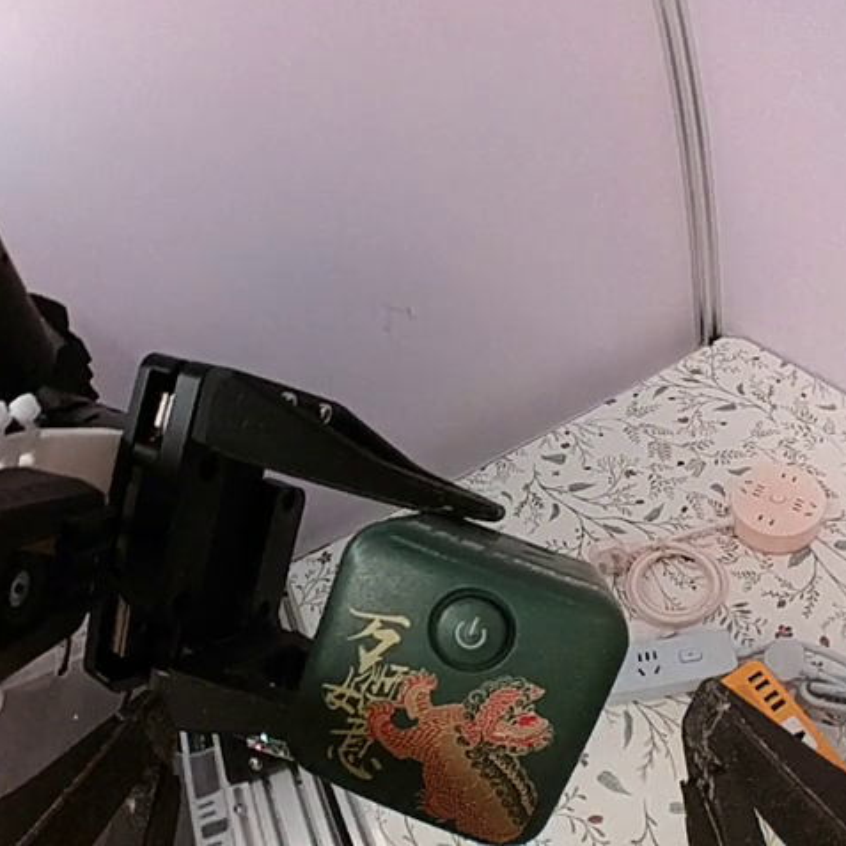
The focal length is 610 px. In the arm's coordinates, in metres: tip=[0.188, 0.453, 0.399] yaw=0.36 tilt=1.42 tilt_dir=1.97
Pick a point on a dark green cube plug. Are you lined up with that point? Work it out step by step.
Dark green cube plug: pixel (472, 646)
Where the gripper would land if lowered vertically: (442, 748)
Offset right in the image ≈ 0.010 m
Offset up in the image ≈ 0.012 m
Image right, in the arm's axes = (cos(yaw), sin(yaw)) = (cos(0.36), sin(0.36)) = (0.936, 0.352)
Image up, in the arm's axes = (-sin(yaw), cos(yaw)) = (-0.352, 0.936)
Move = offset right × image right + offset up × image up = 0.010 × (0.936, 0.352) + 0.012 × (-0.352, 0.936) = (0.005, 0.015) m
Goal = tip + move = (0.188, 0.453) + (0.005, 0.015) = (0.193, 0.468) m
Distance to move = √(0.005² + 0.015²) = 0.016 m
Lined up (within 0.02 m)? 0.016 < 0.02, so yes
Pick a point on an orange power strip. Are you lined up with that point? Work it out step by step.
Orange power strip: pixel (751, 678)
Where the gripper would land if lowered vertically: (442, 748)
Offset right in the image ≈ 0.162 m
Offset up in the image ≈ 0.166 m
Image right, in the arm's axes = (cos(yaw), sin(yaw)) = (cos(0.36), sin(0.36)) = (0.936, 0.352)
Image up, in the arm's axes = (-sin(yaw), cos(yaw)) = (-0.352, 0.936)
Move = offset right × image right + offset up × image up = 0.162 × (0.936, 0.352) + 0.166 × (-0.352, 0.936) = (0.093, 0.212) m
Goal = tip + move = (0.188, 0.453) + (0.093, 0.212) = (0.281, 0.665) m
Distance to move = √(0.093² + 0.212²) = 0.232 m
Lined up (within 0.02 m)? 0.232 ≥ 0.02, so no
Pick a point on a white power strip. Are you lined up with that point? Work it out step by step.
White power strip: pixel (664, 667)
Where the gripper would land if lowered vertically: (442, 748)
Offset right in the image ≈ 0.097 m
Offset up in the image ≈ 0.201 m
Image right, in the arm's axes = (cos(yaw), sin(yaw)) = (cos(0.36), sin(0.36)) = (0.936, 0.352)
Image up, in the arm's axes = (-sin(yaw), cos(yaw)) = (-0.352, 0.936)
Move = offset right × image right + offset up × image up = 0.097 × (0.936, 0.352) + 0.201 × (-0.352, 0.936) = (0.020, 0.222) m
Goal = tip + move = (0.188, 0.453) + (0.020, 0.222) = (0.208, 0.675) m
Distance to move = √(0.020² + 0.222²) = 0.223 m
Lined up (within 0.02 m)? 0.223 ≥ 0.02, so no
